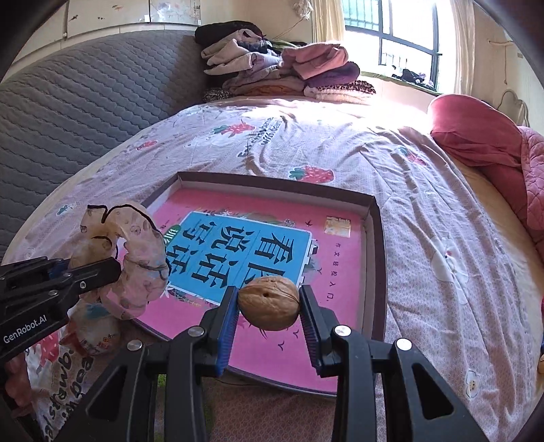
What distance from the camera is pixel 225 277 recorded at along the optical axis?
199 mm

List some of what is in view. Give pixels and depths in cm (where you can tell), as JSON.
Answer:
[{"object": "shallow dark box", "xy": [376, 244], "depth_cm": 19.7}, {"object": "grey padded headboard", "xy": [68, 102]}, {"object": "brown walnut", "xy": [268, 302], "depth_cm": 10.0}]

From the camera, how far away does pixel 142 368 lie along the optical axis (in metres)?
0.052

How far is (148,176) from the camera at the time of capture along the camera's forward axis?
0.362m

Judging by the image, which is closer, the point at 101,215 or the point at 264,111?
the point at 101,215

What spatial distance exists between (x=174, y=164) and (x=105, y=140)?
0.530 metres

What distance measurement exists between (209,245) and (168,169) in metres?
0.251

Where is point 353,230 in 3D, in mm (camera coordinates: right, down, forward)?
(98, -8, 232)

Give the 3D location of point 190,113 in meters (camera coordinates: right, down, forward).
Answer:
(-0.322, -0.505, 0.694)

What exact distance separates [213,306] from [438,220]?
0.323 m

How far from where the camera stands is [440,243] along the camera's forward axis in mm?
208

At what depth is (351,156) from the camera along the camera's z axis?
14.59 inches

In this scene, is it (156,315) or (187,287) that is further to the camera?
(187,287)

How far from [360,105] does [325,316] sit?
1072 millimetres

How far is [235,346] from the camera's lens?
150mm

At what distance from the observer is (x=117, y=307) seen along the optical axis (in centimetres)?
11.6

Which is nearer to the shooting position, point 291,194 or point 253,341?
point 253,341

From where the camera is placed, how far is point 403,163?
34.8 centimetres
